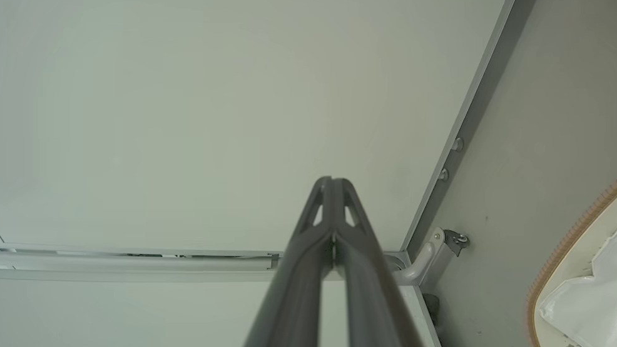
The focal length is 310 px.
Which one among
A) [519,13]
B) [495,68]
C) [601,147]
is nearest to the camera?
[601,147]

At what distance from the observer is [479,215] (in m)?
0.675

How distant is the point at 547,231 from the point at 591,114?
201 millimetres

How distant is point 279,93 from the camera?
616mm

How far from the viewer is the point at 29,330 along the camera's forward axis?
2.060ft

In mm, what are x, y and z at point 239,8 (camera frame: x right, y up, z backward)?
(-119, 288, -521)

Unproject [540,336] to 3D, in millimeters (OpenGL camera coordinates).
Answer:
(300, -211, -376)

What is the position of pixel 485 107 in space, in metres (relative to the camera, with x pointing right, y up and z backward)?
(0.404, 0.150, -0.666)

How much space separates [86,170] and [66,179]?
0.057m

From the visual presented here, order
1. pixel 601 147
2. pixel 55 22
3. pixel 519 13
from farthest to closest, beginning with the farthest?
pixel 519 13 → pixel 55 22 → pixel 601 147

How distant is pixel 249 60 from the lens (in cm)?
57.6

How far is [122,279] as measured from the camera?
74.0cm

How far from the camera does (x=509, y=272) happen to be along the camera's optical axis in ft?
1.889

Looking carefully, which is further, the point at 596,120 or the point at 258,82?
the point at 258,82

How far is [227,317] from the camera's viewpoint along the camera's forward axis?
0.706 metres

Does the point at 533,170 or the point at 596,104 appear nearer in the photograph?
the point at 596,104

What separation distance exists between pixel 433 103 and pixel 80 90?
2.305ft

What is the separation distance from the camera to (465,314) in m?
0.707

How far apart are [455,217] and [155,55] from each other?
76.4cm

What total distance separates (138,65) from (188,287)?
0.508 m

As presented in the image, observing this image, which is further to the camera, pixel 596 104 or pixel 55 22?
pixel 55 22

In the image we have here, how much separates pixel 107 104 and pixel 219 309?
1.644ft

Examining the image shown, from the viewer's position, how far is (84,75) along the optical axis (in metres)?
0.564
